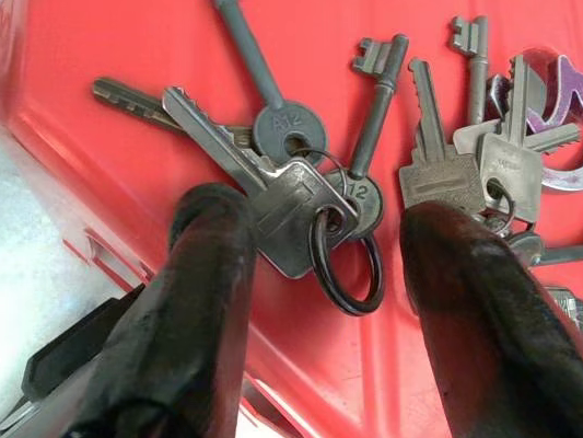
The distance from the camera to the keys at (324, 175) is 11 cm.
The z-distance from the camera to pixel (166, 212) is 10 cm.
Pixel (573, 112) sits 14 cm from the camera.
Between pixel (232, 4) and pixel (447, 6), the one lying at greater depth is pixel (447, 6).
From the look of it, pixel (270, 21) is 11 cm from the camera.
